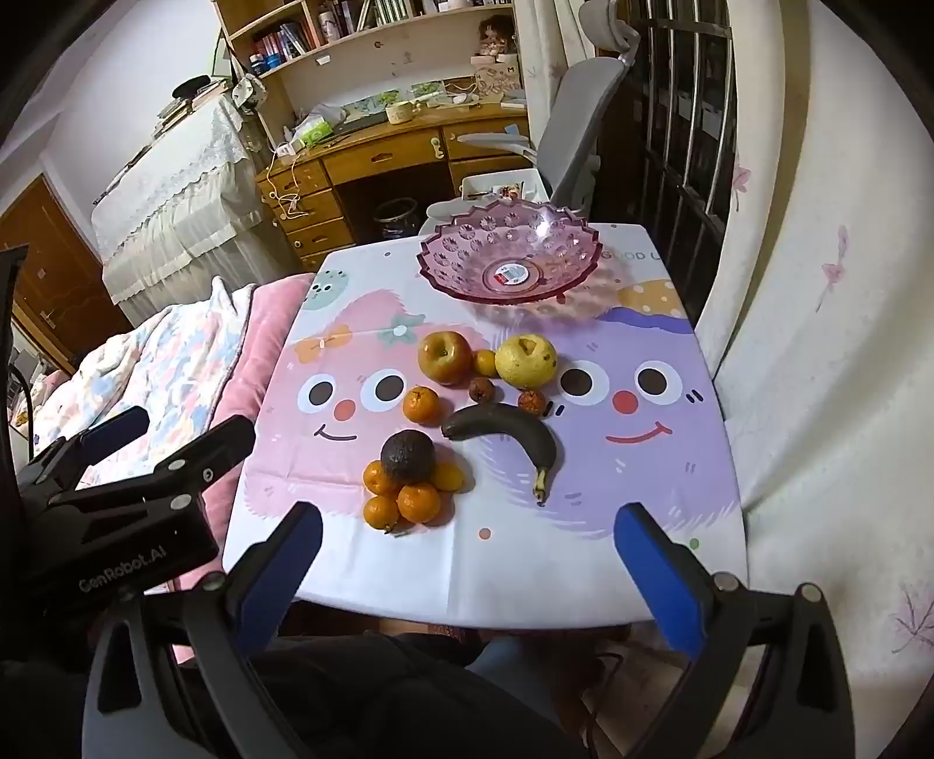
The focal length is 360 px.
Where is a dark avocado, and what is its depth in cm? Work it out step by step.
Location: (407, 457)
Edge pixels: (380, 457), (434, 457)
Size in pixels = 434 - 380 = 54 px
Actual size: about 5.6 cm
Depth = focal length * actual size / size in pixels = 360 * 5.6 / 54 = 37.3 cm
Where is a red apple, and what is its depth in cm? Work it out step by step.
Location: (445, 357)
Edge pixels: (418, 357), (472, 357)
Size in pixels = 472 - 418 = 54 px
Actual size: about 6.5 cm
Depth = focal length * actual size / size in pixels = 360 * 6.5 / 54 = 43.3 cm
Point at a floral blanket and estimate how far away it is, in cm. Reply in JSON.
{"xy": [170, 367], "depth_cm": 82.1}
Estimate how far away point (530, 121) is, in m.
0.873
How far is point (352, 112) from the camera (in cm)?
127.3
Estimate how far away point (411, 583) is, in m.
0.338
